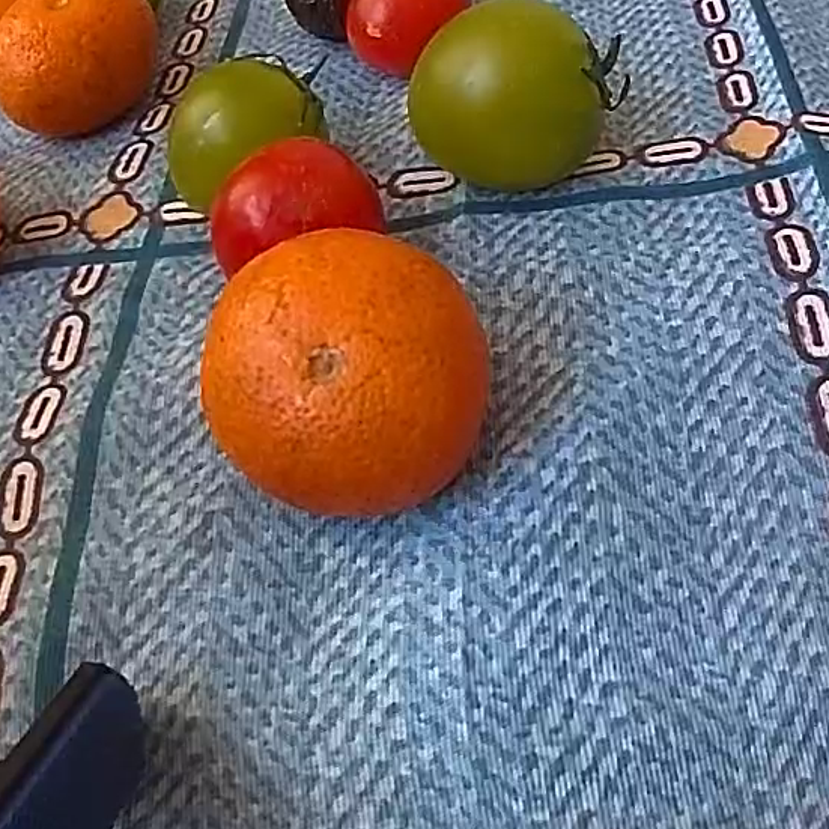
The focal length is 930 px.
Looking at the rough-skinned orange fruit at (345,364), how wide is it? Answer in mm. Just the number. -> 37
camera to the red tomato at (295,187) distance pls
Answer in mm. Just the number. -> 138
How far is the rough-skinned orange fruit at (345,364) from me, looking through this camera? Answer in mm. Just the number. -> 110
